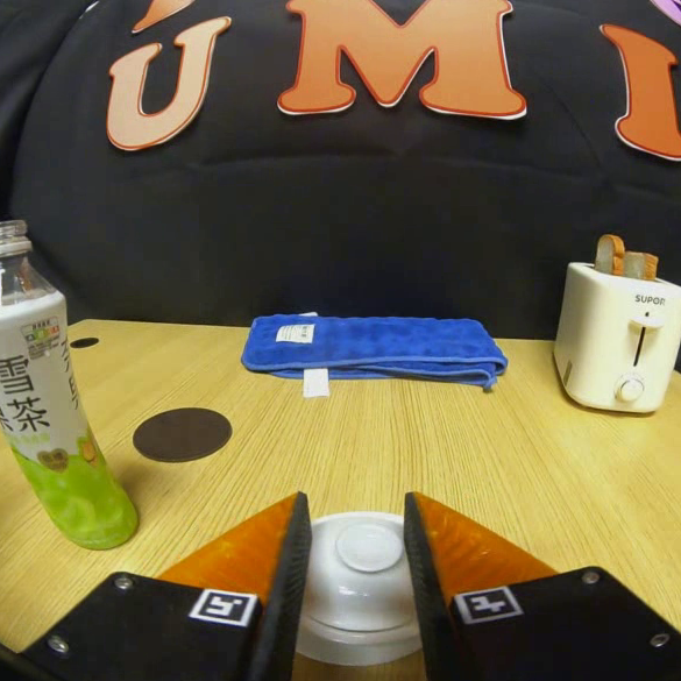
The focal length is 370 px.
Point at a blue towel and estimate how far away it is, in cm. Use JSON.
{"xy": [366, 347], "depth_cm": 53.7}
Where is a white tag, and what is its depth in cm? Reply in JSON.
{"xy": [293, 333], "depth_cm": 59.4}
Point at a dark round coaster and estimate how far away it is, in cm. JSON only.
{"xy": [185, 432], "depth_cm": 33.6}
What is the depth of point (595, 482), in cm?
24.5
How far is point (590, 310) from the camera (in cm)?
36.5
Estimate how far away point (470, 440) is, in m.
0.336
